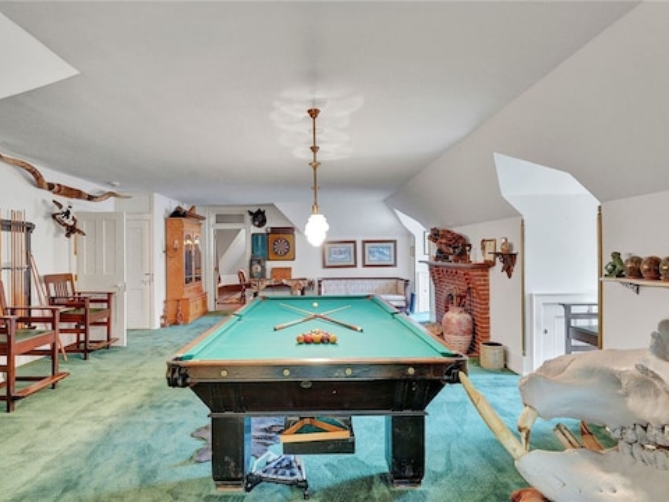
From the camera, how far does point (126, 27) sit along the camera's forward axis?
5.83 ft

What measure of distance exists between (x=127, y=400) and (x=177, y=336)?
2.75m

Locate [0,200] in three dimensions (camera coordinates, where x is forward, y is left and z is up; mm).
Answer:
(3999, 3501, 533)

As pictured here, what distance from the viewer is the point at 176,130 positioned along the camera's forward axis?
3327 mm

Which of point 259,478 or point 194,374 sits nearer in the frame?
point 194,374

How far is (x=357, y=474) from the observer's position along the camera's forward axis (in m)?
2.34

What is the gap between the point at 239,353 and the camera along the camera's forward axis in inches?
82.9

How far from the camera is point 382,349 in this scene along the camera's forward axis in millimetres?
2208

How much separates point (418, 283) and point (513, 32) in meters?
7.07

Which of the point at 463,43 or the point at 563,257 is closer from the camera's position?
the point at 463,43

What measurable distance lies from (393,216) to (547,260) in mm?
4579

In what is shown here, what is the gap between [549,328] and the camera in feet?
13.5

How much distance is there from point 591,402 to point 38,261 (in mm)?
5636

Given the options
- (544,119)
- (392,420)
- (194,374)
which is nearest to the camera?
(194,374)

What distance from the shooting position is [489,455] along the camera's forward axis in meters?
2.56

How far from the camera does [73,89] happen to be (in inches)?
97.2

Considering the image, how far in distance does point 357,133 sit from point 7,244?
3.93 meters

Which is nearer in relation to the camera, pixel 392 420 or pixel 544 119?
pixel 392 420

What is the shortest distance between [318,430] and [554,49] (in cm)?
245

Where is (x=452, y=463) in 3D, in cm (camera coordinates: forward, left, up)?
(246, -72, -131)

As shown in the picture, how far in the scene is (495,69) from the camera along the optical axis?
233 centimetres

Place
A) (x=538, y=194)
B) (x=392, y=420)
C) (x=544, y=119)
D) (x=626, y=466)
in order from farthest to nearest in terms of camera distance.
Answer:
(x=538, y=194), (x=544, y=119), (x=392, y=420), (x=626, y=466)

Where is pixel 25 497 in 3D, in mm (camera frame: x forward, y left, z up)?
(2067, 1670, -1329)
